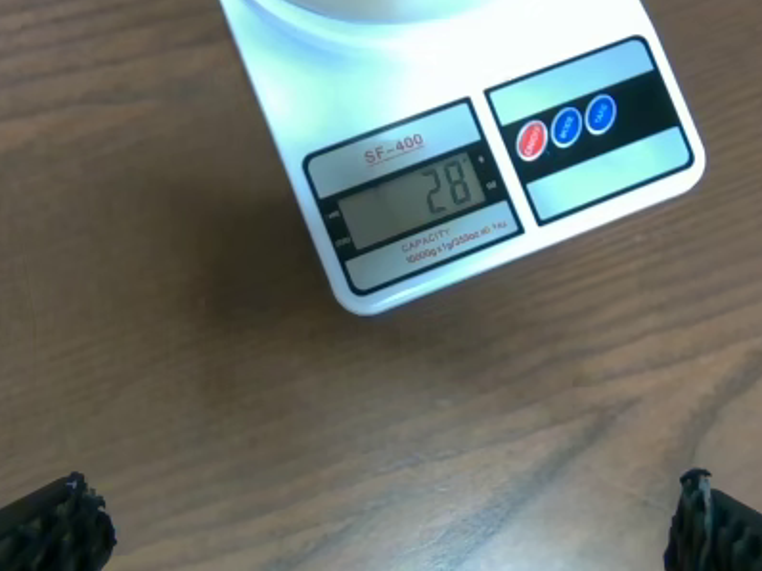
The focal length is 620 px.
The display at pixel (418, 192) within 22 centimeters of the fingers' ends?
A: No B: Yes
B

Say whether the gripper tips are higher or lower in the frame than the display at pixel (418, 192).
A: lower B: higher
A

